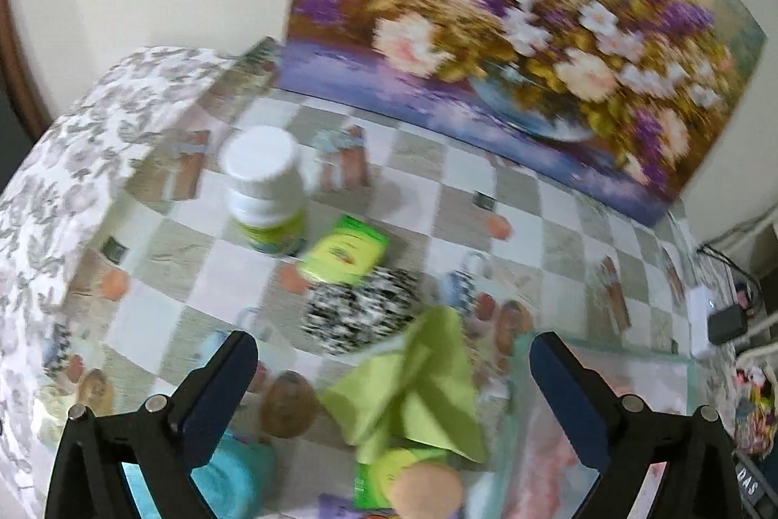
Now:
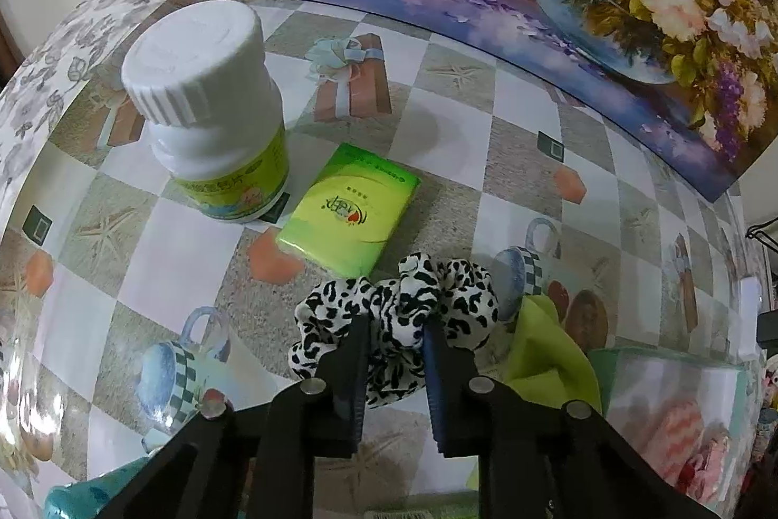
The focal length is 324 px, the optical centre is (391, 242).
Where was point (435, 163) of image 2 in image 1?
[399, 219]
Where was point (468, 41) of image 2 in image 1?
[427, 126]
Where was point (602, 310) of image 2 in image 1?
[526, 313]
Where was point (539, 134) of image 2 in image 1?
[476, 193]
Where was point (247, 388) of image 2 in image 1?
[280, 357]
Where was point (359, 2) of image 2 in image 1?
[347, 99]
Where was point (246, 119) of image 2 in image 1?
[290, 195]
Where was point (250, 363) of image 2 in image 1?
[282, 342]
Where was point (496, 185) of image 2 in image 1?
[441, 231]
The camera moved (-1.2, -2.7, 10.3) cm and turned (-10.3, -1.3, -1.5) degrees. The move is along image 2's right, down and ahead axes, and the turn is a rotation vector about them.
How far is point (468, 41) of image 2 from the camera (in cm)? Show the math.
Same point in image 1: (427, 126)
Lens distortion: too large to triangulate
Estimated depth ~ 24.1 cm
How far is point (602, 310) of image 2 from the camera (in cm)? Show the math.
Same point in image 1: (526, 313)
Lens distortion: too large to triangulate
Estimated depth ~ 18.4 cm
